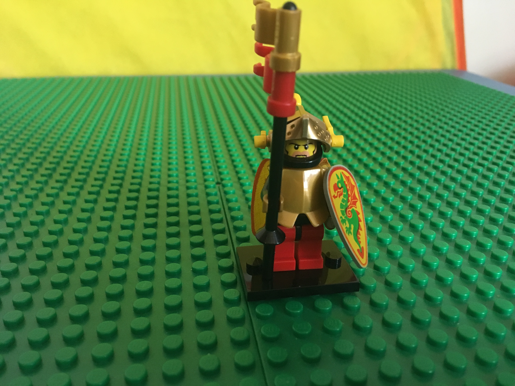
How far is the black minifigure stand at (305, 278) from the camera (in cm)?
13.0
